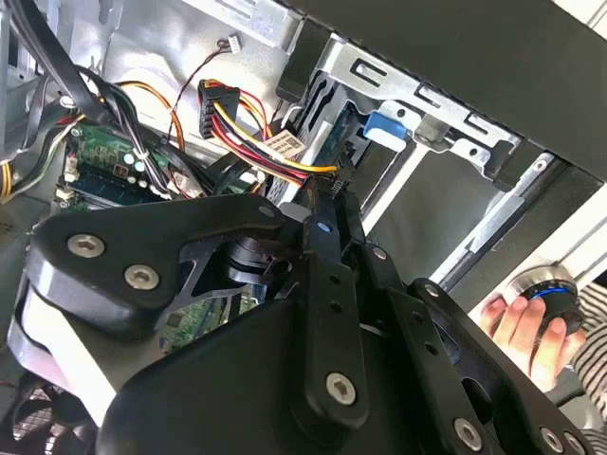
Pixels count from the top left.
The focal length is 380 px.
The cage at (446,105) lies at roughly 13.1 centimeters from the camera.
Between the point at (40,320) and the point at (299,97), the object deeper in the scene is the point at (299,97).
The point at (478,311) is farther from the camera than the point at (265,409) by 37.9 centimeters.
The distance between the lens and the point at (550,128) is 13.2 centimeters.
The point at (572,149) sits 13.7 centimeters from the camera.
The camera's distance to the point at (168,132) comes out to 30.6 centimeters.
